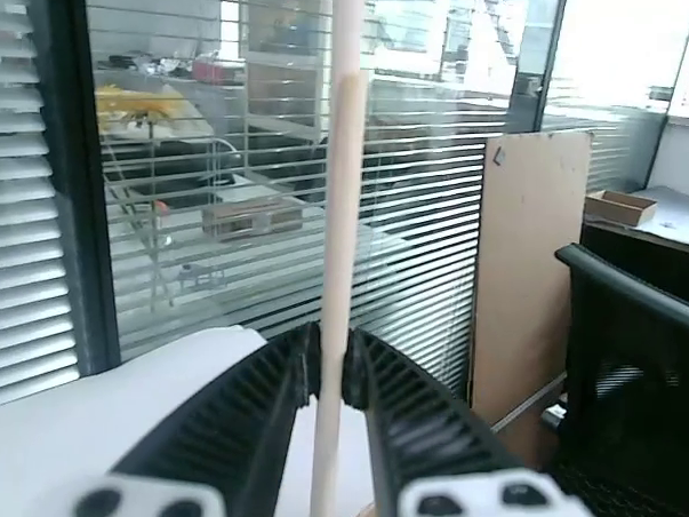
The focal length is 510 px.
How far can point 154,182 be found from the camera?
2.071 ft

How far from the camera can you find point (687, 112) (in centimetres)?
163.3

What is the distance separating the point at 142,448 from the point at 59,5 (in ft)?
1.732

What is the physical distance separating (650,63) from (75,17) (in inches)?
60.36

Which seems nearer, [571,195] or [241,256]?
[241,256]

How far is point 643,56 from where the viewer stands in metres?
1.417

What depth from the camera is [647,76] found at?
4.843 ft

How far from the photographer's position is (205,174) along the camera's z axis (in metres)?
0.675

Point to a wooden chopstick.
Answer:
(339, 207)

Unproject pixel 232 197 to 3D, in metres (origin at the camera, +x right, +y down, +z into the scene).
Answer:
(-0.155, -0.085, 0.715)

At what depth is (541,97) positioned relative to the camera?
114.5 centimetres

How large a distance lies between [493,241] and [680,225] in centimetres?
67.5

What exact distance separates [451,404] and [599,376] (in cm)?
65.0

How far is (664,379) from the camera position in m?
0.550

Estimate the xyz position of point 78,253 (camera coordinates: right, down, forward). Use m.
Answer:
(-0.287, -0.006, 0.563)

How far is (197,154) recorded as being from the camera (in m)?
0.658

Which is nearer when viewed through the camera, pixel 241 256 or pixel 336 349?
pixel 336 349

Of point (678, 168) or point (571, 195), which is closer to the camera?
point (571, 195)
